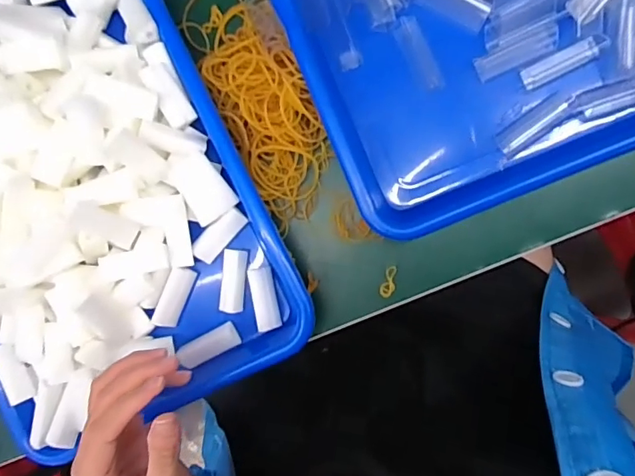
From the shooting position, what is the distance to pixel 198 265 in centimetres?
37.6

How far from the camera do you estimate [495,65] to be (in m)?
0.354

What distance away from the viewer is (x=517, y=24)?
0.342 meters

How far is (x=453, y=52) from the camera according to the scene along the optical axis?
35.8 cm

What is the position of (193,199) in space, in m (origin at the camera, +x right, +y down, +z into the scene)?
(-0.088, -0.027, 0.357)

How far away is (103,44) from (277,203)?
175 mm

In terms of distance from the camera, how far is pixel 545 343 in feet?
1.334

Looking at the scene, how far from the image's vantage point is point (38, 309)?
0.359 m

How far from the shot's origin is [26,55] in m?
0.366

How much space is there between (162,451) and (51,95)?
0.246 meters

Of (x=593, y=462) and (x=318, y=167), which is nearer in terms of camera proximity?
(x=593, y=462)

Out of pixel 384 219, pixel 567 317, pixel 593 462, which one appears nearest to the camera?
pixel 593 462

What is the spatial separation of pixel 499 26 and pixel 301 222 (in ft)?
0.643

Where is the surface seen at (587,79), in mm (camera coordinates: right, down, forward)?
(187, -110, 348)

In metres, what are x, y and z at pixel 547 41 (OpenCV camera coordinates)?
(0.157, -0.134, 0.342)

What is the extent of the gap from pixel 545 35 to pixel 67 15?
1.130 feet

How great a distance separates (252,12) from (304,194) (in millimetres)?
140

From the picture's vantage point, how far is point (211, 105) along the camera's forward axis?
0.359 metres

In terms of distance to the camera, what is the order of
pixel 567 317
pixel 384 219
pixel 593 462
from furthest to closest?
1. pixel 567 317
2. pixel 384 219
3. pixel 593 462

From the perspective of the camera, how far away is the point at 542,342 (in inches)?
15.99

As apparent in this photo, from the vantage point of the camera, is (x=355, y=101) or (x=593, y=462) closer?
(x=593, y=462)

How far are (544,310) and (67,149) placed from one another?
0.413m

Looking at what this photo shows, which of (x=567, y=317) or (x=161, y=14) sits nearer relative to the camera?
(x=161, y=14)
